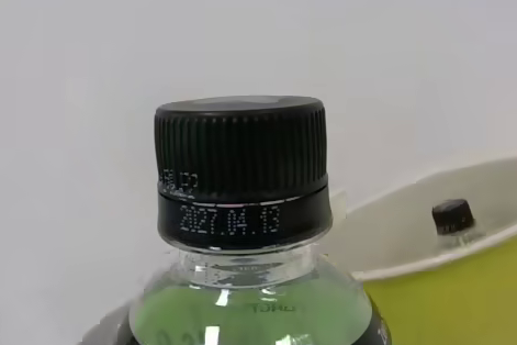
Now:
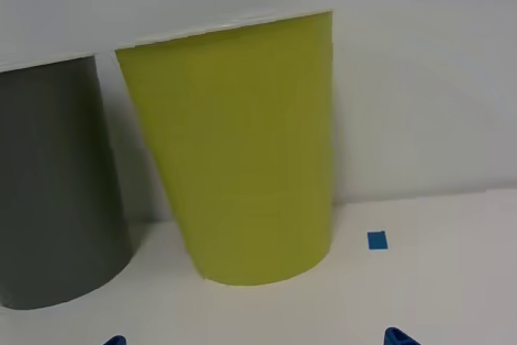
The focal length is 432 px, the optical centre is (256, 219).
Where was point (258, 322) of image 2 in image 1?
out of view
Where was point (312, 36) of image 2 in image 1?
out of view
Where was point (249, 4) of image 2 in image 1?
[429, 162]
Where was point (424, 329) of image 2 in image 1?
out of view
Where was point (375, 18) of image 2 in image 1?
out of view
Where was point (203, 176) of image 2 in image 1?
out of view
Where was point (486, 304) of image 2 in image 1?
out of view
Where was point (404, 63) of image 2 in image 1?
out of view
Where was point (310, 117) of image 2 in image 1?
out of view
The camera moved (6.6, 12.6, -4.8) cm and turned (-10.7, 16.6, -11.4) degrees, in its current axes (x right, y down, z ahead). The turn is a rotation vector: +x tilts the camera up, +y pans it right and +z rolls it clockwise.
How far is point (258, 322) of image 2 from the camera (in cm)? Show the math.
Same point in image 1: out of view, so can't triangulate
Depth by eye ≈ 36.9 cm
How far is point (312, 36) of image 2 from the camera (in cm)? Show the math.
Same point in image 1: out of view, so can't triangulate
Depth by eye ≈ 34.0 cm
